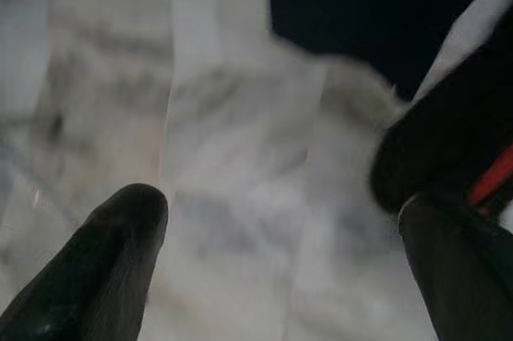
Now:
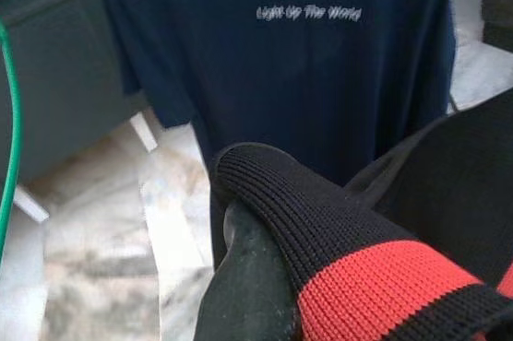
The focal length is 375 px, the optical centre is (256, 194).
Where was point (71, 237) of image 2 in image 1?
[82, 1]
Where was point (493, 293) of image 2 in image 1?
on the gripper
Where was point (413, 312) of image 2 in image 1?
moved
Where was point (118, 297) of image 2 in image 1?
[127, 75]
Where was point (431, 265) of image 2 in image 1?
moved
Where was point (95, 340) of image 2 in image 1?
[98, 111]
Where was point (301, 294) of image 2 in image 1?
moved
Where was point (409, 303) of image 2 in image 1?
moved
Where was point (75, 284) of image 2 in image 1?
[81, 51]
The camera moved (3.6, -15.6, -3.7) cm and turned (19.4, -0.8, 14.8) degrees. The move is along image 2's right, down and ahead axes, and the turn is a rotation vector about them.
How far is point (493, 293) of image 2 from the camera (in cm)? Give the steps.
Match in image 1: it moves with the camera, so can't triangulate
Estimated depth ≈ 6.8 cm
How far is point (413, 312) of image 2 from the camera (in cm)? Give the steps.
Match in image 1: it moved, so can't triangulate
Estimated depth ≈ 6.6 cm
